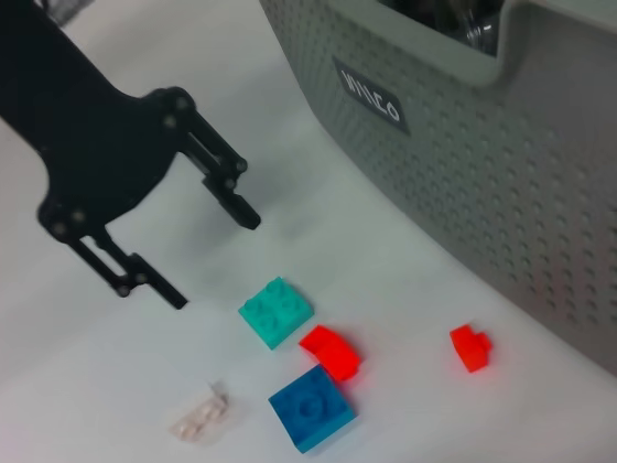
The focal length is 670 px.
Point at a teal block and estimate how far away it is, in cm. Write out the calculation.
Pixel: (275, 312)
Endpoints: (254, 330), (299, 292)
Span in pixels = √((299 - 254)² + (330 - 292)²) = 59 px
Actual span ≈ 3.2 cm
Distance = focal length · actual span / span in pixels = 670 · 3.2 / 59 = 36.3 cm
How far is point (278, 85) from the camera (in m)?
0.501
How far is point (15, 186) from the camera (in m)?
0.569
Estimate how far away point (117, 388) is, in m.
0.397
